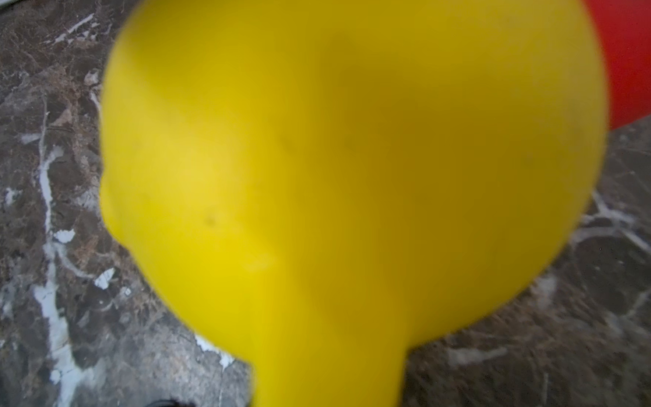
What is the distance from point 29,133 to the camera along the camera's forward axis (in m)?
0.165

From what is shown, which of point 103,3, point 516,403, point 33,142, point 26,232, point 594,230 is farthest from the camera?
point 103,3

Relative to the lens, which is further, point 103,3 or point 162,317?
point 103,3

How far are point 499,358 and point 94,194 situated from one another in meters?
0.219

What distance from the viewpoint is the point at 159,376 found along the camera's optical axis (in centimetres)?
10.6

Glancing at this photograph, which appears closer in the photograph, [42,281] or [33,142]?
[42,281]

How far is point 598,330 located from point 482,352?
0.153 ft

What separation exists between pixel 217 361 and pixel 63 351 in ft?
0.247

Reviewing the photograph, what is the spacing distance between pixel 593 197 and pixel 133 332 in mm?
226

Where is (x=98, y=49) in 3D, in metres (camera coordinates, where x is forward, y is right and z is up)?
(0.193, -0.184, 0.116)

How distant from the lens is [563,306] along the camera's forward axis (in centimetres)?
10.6

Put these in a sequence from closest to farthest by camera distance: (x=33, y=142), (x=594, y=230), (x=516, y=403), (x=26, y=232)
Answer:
1. (x=516, y=403)
2. (x=594, y=230)
3. (x=26, y=232)
4. (x=33, y=142)

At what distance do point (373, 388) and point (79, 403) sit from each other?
130 millimetres

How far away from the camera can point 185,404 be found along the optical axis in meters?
0.101

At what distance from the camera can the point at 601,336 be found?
10.1 centimetres

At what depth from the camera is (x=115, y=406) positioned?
103 mm

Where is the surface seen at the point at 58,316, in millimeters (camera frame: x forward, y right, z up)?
(118, -131, -52)

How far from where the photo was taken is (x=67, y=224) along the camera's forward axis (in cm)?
13.7

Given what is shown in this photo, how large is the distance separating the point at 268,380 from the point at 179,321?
0.071 meters

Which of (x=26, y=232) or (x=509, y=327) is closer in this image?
(x=509, y=327)

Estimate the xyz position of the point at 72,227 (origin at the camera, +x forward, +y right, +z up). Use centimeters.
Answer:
(13.5, -14.2, -1.3)

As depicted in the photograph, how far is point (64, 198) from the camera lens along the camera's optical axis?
0.143 metres

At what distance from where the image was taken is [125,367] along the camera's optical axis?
0.108 metres
